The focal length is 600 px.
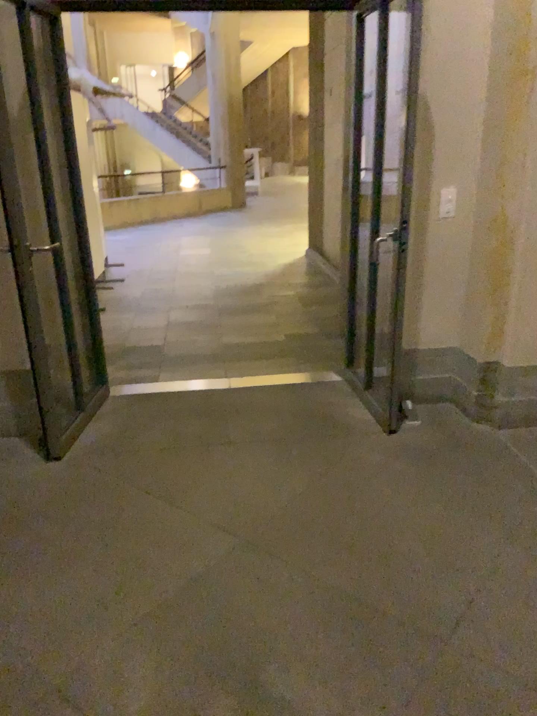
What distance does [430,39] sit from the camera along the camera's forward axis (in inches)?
114

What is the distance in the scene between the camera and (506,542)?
2268mm

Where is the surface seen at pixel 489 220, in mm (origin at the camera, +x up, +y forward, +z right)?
(653, 3014, 1124)

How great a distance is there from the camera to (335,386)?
12.3 feet

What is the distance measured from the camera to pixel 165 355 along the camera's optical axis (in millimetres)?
4340

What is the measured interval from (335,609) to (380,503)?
25.7 inches

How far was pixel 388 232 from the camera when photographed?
3.19m

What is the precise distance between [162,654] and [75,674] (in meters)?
0.25

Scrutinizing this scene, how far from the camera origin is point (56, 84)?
319 centimetres

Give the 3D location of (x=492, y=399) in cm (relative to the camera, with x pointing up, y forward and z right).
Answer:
(-27, 320, 121)

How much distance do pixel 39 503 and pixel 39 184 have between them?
4.79ft

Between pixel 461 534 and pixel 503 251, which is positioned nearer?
pixel 461 534

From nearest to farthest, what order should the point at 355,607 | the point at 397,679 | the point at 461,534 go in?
the point at 397,679, the point at 355,607, the point at 461,534

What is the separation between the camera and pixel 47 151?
301 cm

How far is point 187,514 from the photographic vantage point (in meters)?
2.51

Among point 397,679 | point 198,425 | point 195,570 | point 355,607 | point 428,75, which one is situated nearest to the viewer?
point 397,679

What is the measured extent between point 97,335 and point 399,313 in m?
2.42

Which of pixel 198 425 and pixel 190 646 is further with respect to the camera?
pixel 198 425

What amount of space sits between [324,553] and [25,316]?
5.67 feet

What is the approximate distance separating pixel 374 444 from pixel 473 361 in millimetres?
818

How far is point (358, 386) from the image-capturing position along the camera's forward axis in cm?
354

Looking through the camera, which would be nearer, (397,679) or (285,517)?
(397,679)

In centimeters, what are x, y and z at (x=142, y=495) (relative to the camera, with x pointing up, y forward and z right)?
(-64, 265, -55)
